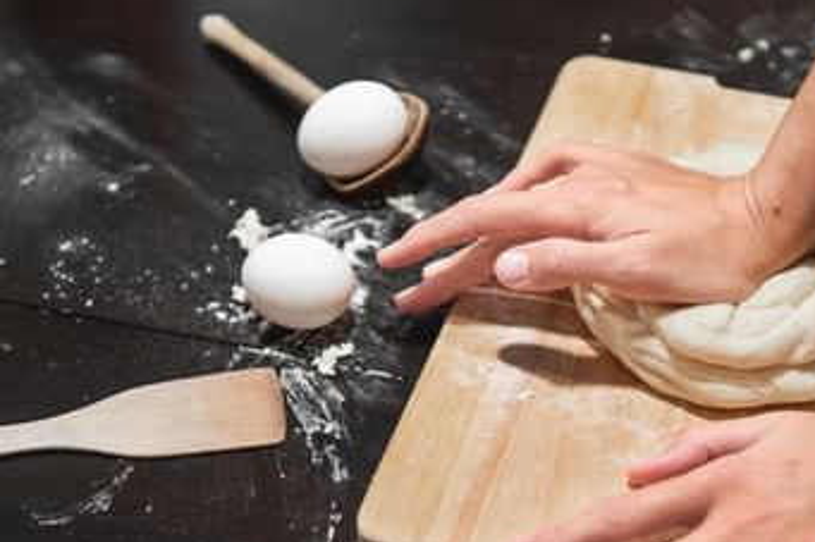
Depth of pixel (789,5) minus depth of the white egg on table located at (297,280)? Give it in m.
About 0.227 metres

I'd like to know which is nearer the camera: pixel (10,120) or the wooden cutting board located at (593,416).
The wooden cutting board located at (593,416)

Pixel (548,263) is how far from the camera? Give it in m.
About 1.040 metres

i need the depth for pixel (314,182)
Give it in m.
About 1.194 metres

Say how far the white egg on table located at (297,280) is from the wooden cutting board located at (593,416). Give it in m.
About 0.157 metres

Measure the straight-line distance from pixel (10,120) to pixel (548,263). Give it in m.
About 0.366 metres

